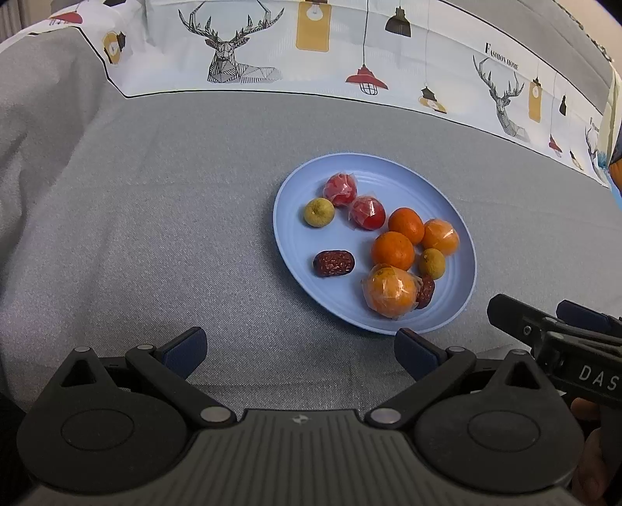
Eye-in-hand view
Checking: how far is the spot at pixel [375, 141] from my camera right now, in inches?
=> 14.1 in
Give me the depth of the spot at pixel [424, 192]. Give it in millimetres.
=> 294 mm
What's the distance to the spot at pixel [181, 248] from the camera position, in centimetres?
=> 23.1 cm
